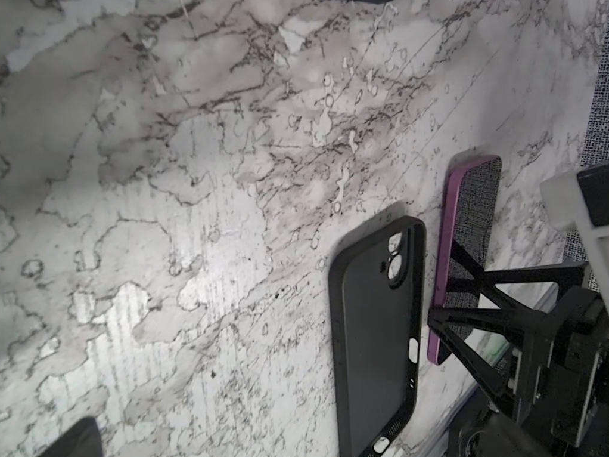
- Seen from the wrist camera, is moving the purple phone located at <473, 179> toward the black phone case located at <374, 303> a move to the right or to the left?
- left
- Hey, in this wrist-cam shot, is the purple phone located at <473, 179> down or up from the black phone case located at <374, 303>?
- up
